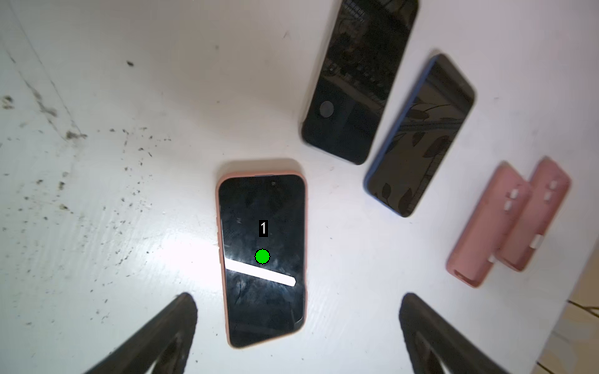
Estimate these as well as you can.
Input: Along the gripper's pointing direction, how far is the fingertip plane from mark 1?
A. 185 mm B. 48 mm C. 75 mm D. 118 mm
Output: C
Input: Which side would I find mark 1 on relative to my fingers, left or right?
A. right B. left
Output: B
